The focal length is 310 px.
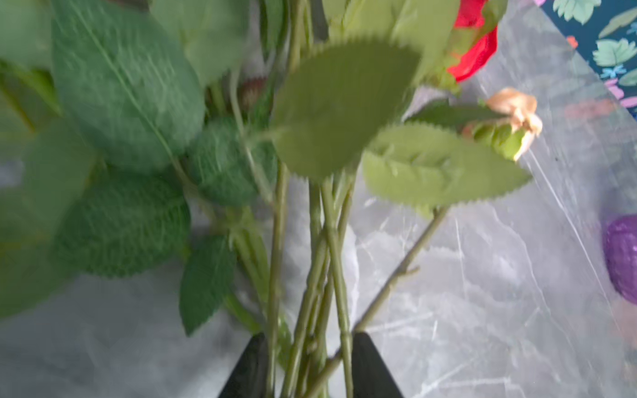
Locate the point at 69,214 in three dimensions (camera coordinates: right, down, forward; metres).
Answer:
(-0.067, 0.004, 0.082)

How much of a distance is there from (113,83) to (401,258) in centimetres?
15.9

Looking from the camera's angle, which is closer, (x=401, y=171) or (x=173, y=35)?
(x=173, y=35)

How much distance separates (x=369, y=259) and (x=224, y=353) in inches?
3.28

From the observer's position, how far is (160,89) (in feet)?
0.299

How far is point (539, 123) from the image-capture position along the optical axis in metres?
0.209

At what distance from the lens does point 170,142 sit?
0.098 metres

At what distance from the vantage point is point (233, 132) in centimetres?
10.6

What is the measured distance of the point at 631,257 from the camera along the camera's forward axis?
1.222 feet

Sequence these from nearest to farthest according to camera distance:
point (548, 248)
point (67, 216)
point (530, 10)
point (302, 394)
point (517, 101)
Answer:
point (67, 216) < point (302, 394) < point (517, 101) < point (548, 248) < point (530, 10)

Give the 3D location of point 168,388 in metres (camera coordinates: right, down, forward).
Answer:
(-0.053, 0.061, 0.112)

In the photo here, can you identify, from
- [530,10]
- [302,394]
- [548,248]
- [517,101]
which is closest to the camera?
[302,394]

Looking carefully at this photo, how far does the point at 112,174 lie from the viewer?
92 millimetres

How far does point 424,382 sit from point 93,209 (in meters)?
0.184

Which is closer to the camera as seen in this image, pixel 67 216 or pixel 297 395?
pixel 67 216

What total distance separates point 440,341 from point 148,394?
16.0 centimetres

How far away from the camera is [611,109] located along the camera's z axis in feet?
1.647

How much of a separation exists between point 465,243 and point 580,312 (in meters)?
0.205

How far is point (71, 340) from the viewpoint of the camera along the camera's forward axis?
98 mm

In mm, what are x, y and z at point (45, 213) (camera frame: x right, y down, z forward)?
(-74, 3, 83)

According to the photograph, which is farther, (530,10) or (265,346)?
(530,10)

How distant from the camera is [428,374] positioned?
187 millimetres

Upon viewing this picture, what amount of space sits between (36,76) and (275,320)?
0.103 metres
